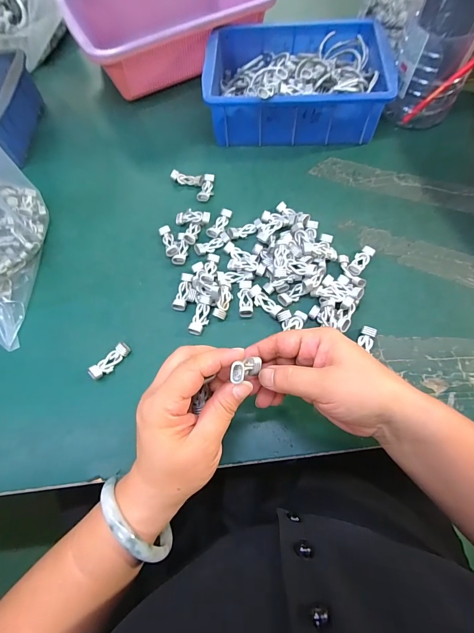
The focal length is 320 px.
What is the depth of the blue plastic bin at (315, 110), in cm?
46.1
